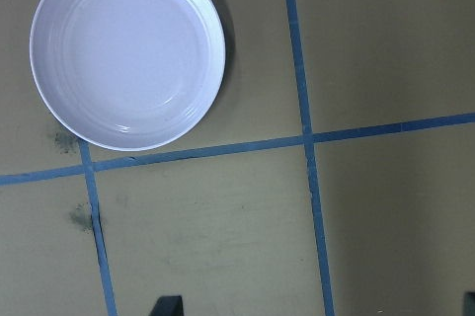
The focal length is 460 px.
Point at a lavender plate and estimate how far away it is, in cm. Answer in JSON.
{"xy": [128, 49], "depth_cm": 47.7}
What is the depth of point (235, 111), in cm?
48.2
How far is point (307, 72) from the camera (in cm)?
47.5
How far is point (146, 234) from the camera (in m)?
0.499
